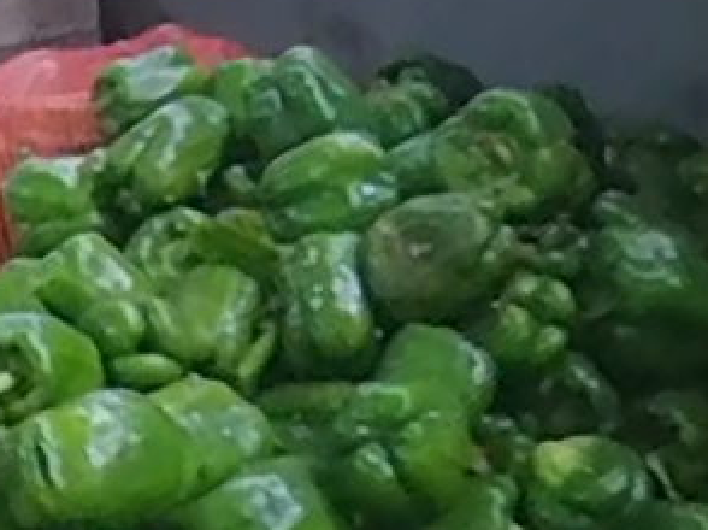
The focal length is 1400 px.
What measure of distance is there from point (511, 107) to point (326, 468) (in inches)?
9.21

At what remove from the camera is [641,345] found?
31.78 inches

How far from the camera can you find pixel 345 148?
32.57 inches

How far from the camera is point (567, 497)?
0.706 metres

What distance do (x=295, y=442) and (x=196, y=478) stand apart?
86 millimetres

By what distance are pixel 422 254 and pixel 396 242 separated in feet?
0.061

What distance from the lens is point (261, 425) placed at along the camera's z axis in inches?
29.16

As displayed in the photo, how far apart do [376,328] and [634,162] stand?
1.398 ft

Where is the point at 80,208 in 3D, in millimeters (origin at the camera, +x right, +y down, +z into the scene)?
(-168, -35, 880)

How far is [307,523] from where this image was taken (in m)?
0.678

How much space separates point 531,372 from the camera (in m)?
0.769

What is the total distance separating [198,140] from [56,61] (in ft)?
0.962

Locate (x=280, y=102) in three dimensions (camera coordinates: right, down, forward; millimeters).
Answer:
(-44, -99, 855)

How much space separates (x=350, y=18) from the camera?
1.404 m

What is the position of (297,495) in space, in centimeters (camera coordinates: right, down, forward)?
(-2.7, 11.1, 68.1)

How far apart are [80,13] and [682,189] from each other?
86.4 centimetres

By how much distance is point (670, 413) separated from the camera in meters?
0.790

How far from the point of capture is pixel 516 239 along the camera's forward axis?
797 mm
